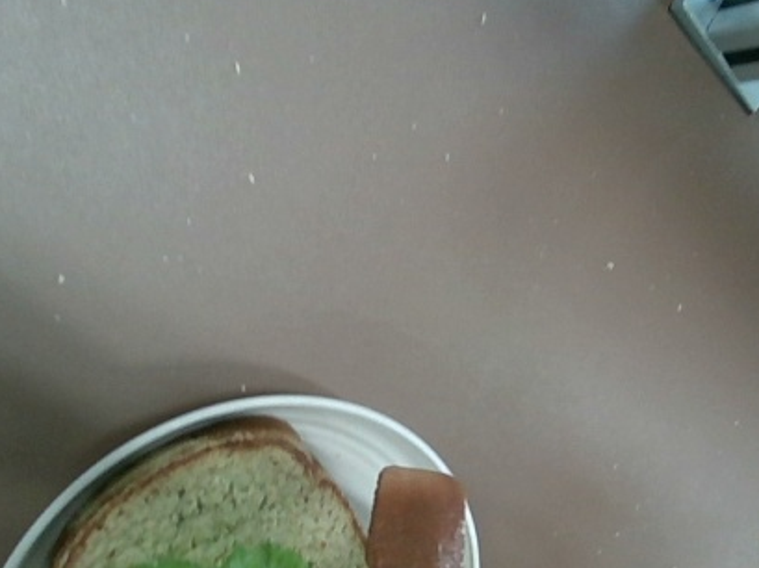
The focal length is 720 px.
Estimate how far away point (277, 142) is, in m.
0.28
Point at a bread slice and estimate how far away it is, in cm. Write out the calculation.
Location: (240, 481)
Opposite edges: (70, 522), (346, 501)
Size in the image = √((346 − 70)² + (522 − 501)²) = 277 px
Real size ≈ 10.2 cm
Depth = focal length × real size ÷ size in the image = 720 × 10.2 ÷ 277 = 26.5 cm
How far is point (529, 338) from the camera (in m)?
0.36
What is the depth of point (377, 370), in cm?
31.8
